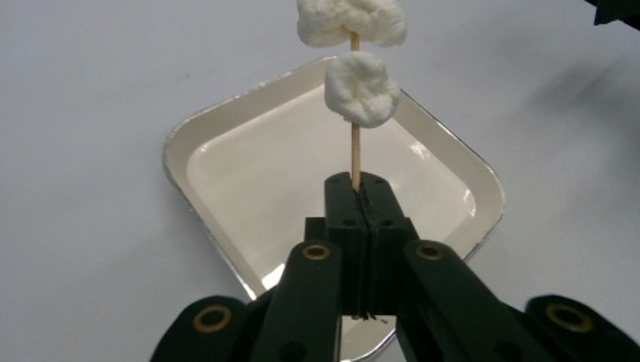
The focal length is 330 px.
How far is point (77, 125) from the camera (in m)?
0.189
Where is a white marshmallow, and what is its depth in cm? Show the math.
Position in the image: (361, 91)
Endpoints: (327, 71), (395, 105)
Span in pixels = √((395 - 327)² + (105 - 71)²) = 76 px
True span ≈ 2.3 cm
Distance from the camera = focal length × true span / span in pixels = 330 × 2.3 / 76 = 10.0 cm
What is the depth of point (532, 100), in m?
0.263
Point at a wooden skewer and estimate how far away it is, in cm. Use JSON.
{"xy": [353, 33], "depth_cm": 11.1}
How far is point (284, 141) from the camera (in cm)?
20.3
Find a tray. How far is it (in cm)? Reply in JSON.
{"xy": [254, 153], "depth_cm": 19.5}
